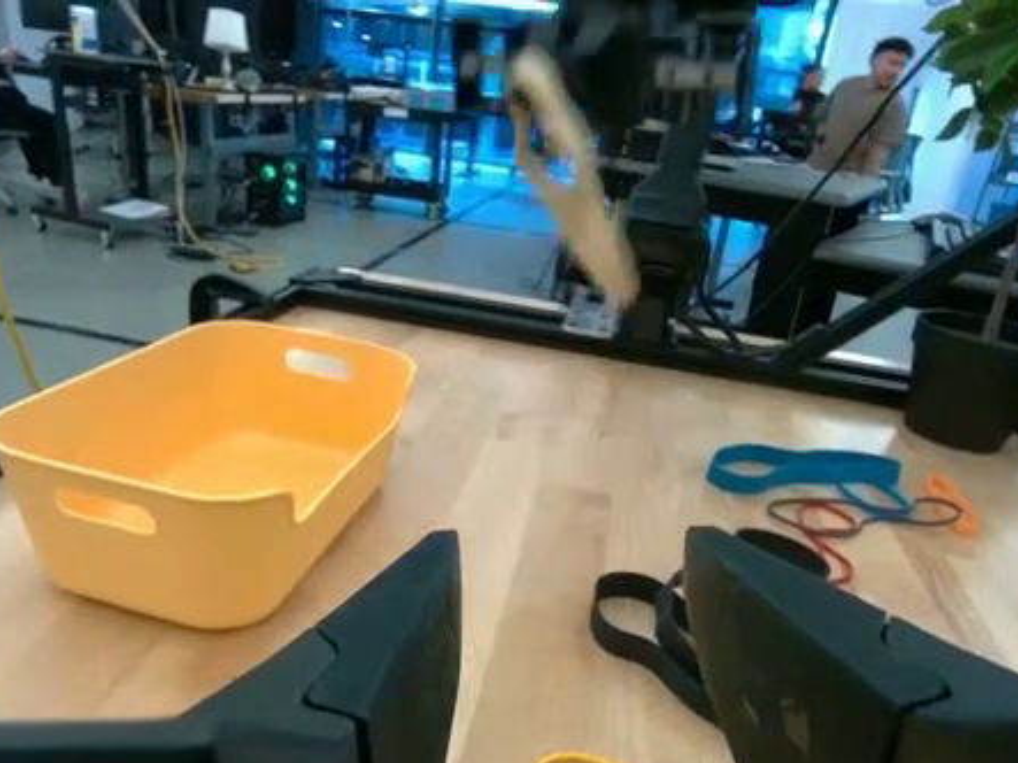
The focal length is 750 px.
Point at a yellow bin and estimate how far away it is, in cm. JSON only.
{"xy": [196, 460], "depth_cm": 45.1}
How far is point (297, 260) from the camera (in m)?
3.88
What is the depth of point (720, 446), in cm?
57.4
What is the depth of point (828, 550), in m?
0.45
